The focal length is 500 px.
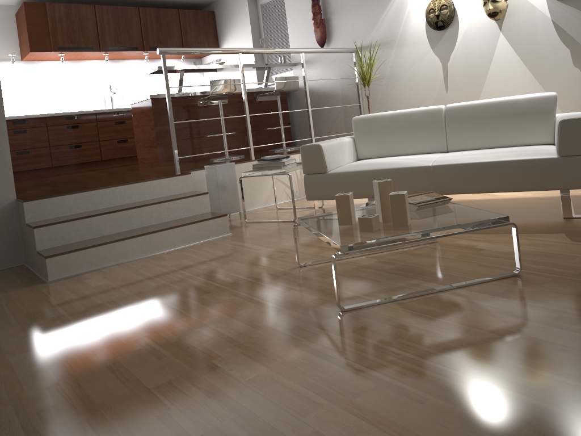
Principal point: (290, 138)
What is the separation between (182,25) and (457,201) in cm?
521

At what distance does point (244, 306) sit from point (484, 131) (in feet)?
7.30

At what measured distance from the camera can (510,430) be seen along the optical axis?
42.7 inches

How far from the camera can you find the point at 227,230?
3557 millimetres

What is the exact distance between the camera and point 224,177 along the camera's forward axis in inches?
160

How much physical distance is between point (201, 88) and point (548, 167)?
20.9ft

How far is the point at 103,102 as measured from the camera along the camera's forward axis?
7.15m

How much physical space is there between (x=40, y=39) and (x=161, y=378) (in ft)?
19.4

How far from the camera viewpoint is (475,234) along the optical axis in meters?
2.76

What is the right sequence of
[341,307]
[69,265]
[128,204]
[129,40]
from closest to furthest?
[341,307] < [69,265] < [128,204] < [129,40]

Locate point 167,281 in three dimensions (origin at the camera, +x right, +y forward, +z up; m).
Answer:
(-0.64, 2.57, -0.74)

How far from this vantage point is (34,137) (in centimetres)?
620

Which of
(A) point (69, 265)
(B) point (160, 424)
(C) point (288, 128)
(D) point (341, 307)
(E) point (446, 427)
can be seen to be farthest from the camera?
(C) point (288, 128)

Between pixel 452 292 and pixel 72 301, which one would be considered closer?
pixel 452 292

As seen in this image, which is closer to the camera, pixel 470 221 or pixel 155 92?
pixel 470 221

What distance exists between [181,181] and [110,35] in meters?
3.79

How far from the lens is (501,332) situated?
5.08ft

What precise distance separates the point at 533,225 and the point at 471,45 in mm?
2115

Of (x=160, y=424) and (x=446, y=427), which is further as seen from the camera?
(x=160, y=424)

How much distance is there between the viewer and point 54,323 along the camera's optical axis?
2138 millimetres

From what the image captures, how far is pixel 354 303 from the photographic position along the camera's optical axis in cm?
194

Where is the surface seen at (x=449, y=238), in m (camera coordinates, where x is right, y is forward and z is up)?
(0.88, 2.74, -0.55)

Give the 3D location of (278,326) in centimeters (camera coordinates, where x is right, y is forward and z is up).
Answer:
(-4, 181, -68)
